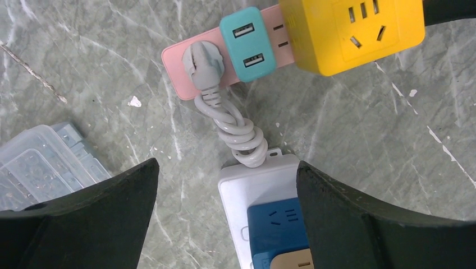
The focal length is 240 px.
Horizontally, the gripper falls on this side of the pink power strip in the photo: right
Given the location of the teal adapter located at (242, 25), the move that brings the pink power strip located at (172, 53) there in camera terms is 5 cm to the right, 0 cm up and 4 cm back.
